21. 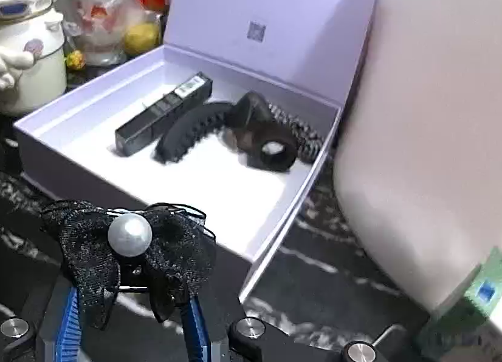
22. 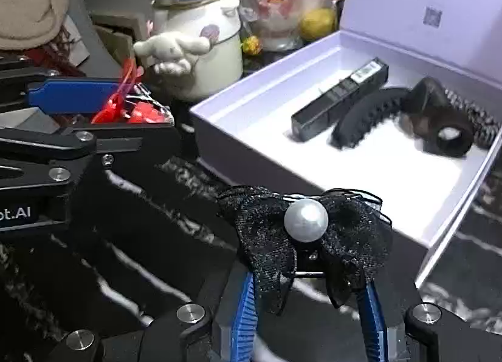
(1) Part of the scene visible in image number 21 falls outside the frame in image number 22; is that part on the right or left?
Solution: right
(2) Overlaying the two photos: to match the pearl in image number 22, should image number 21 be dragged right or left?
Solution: right
